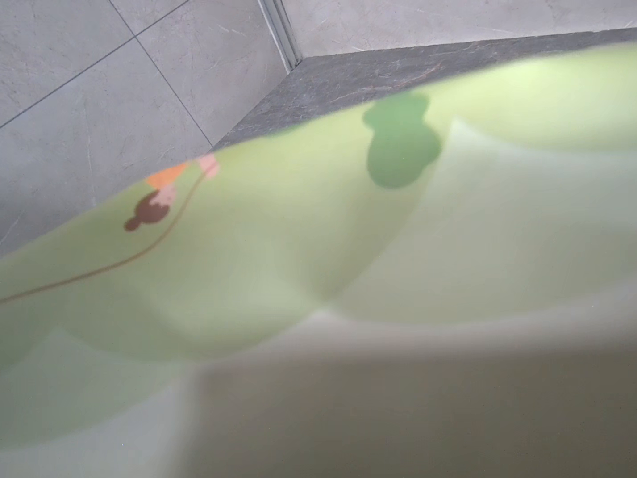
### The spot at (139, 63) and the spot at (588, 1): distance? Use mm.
672 millimetres

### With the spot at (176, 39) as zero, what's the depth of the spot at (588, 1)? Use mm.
-218 millimetres

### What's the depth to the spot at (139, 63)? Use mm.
546 millimetres

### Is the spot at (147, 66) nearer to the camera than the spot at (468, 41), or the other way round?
the spot at (468, 41)

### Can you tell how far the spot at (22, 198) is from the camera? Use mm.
489 millimetres

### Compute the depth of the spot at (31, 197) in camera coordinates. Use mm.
495 millimetres

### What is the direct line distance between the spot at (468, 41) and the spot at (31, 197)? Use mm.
712 millimetres

